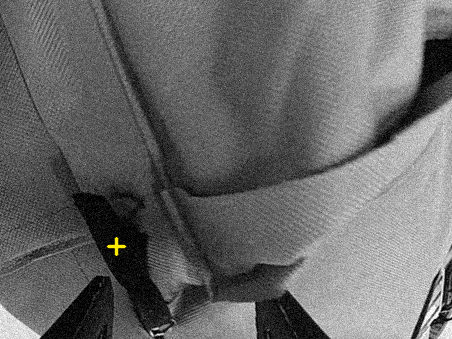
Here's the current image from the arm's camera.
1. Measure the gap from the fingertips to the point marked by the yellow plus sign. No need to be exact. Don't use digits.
Three centimetres
